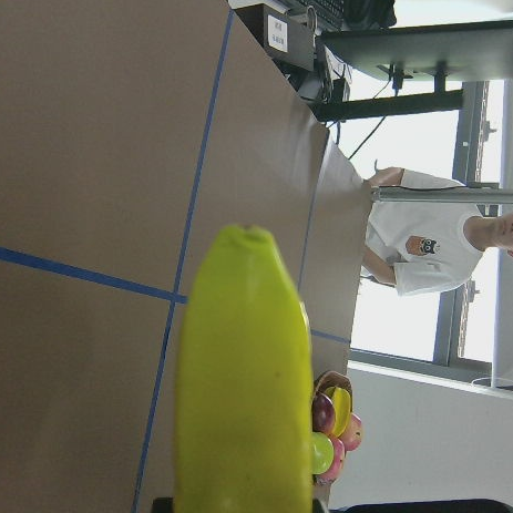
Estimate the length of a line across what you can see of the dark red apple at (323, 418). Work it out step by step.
Physical size ≈ 7.5 cm
Opposite edges: (323, 394), (323, 432)
Apparent size = 432 - 394 = 38 px
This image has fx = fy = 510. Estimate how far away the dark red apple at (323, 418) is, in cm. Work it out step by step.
Depth = focal length × physical size / apparent size = 510 × 7.5 / 38 = 100.7 cm
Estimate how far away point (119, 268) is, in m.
0.547
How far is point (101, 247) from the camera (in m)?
0.524
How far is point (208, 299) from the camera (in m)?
0.117
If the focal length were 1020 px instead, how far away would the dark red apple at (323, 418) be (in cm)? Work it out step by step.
Depth = focal length × physical size / apparent size = 1020 × 7.5 / 38 = 201.3 cm
